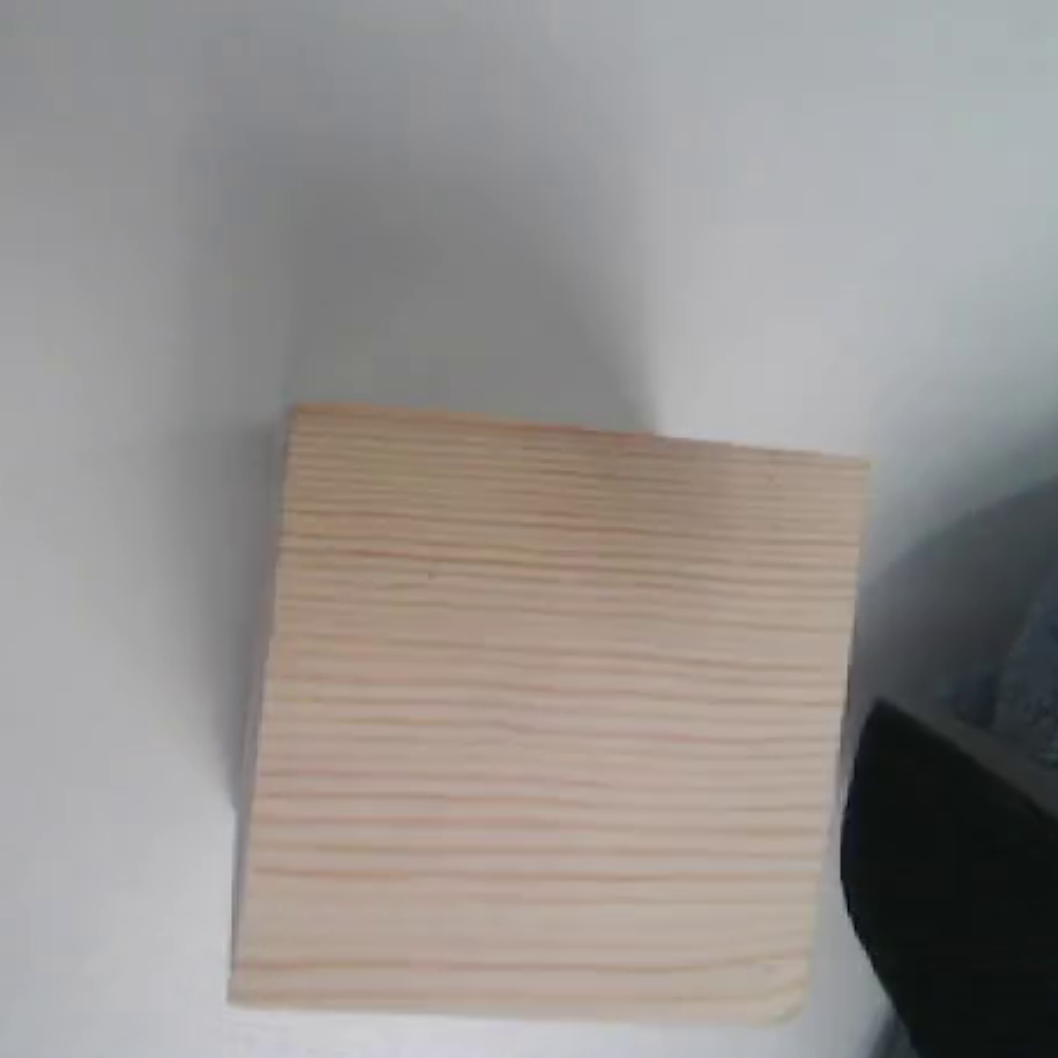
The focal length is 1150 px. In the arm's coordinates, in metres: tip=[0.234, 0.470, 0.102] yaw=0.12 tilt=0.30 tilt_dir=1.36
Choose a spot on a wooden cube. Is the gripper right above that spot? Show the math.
Wooden cube: at (548, 726)
Going straight down, the gripper lands at: (358, 759)
Gap right in the picture ≈ 0.025 m
Gap up in the picture ≈ 0.004 m
Picture right, in the arm's axes = (cos(yaw), sin(yaw)) = (cos(0.12), sin(0.12)) = (0.993, 0.120)
Picture up, in the arm's axes = (-sin(yaw), cos(yaw)) = (-0.120, 0.993)
Move = gap right × picture right + gap up × picture up = 0.025 × (0.993, 0.120) + 0.004 × (-0.120, 0.993) = (0.024, 0.007) m
New position = tip + move = (0.234, 0.470) + (0.024, 0.007) = (0.258, 0.477) m
Length of the move = √(0.024² + 0.007²) = 0.025 m
Lined up (within 0.02 m)? 0.025 ≥ 0.02, so no
